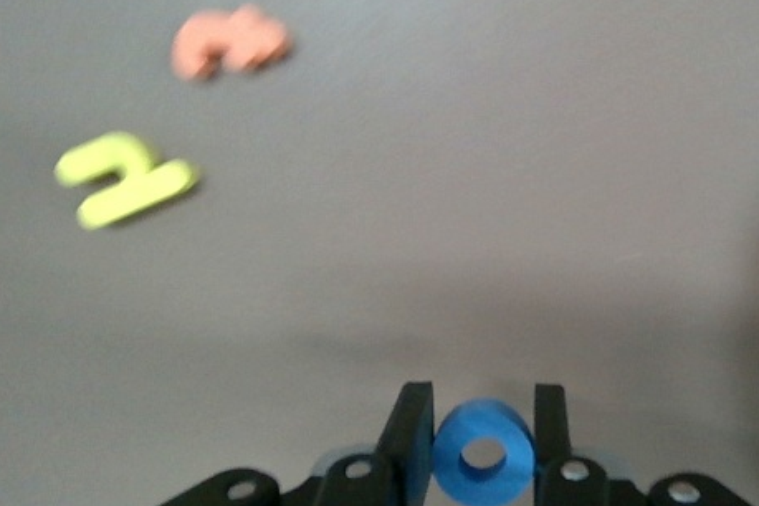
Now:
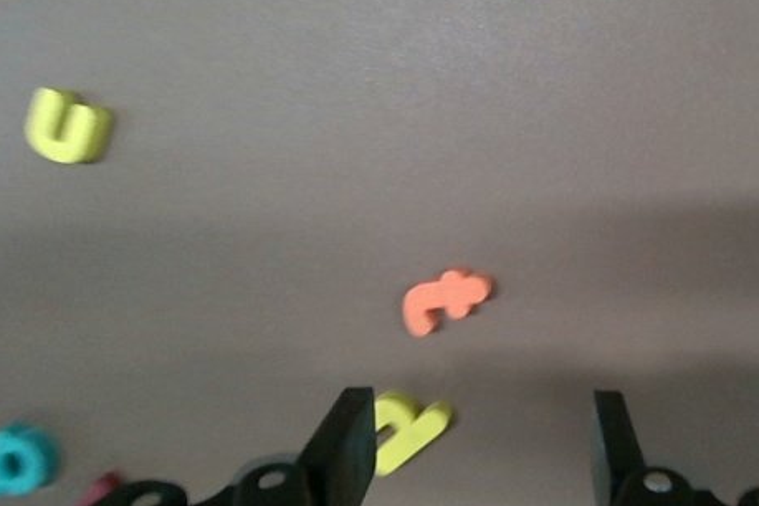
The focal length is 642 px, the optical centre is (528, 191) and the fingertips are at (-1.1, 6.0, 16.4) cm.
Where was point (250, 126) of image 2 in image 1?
out of view
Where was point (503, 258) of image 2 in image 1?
[314, 17]
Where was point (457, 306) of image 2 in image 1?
[243, 49]
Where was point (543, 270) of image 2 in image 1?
[354, 42]
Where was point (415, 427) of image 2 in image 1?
[148, 179]
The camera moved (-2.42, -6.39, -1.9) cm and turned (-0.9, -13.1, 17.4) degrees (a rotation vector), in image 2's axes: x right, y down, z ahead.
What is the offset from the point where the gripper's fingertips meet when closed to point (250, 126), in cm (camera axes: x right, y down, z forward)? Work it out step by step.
In image 1: out of view, so can't triangulate
Depth: about 23.0 cm
Right of the camera = (x - centre x) * depth / focal length = (250 - 528) * 23.0 / 642 = -10.0 cm
Down from the camera = (y - centre y) * depth / focal length = (126 - 191) * 23.0 / 642 = -2.3 cm
Offset = (right, down, depth) - fingertips = (-10.0, -2.3, 23.0) - (-1.1, 6.0, 16.4) = (-8.9, -8.3, 6.6) cm
If I closed now, would that point be between the fingertips? no
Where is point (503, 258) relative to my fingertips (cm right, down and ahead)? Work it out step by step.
In image 1: (314, 17)
Lens distortion: small
With the camera's turn undone = (314, 17) rotated by (0.9, 13.1, -17.4) degrees = (425, 63)
Shift in y = 63 - 258 = -195 px
Pixels from centre = 63 - 191 = -128 px
Depth = (focal length * move down - pixels from centre * move ahead) / shift = (642 * (-6.39) - (-128) * (-1.9)) / (-195) = (-4102.38 - 243.2) / (-195) = -4345.58 / (-195) = 22.3 cm
Right of the camera = (x - centre x) * depth / focal length = (503 - 528) * 22.3 / 642 = -0.9 cm
Down from the camera = (y - centre y) * depth / focal length = (258 - 191) * 22.3 / 642 = 2.3 cm
Offset = (right, down, depth) - fingertips = (-0.9, 2.3, 22.3) - (-1.1, 6.0, 16.4) = (0.2, -3.7, 5.9) cm
If I closed now, would that point be between the fingertips? no
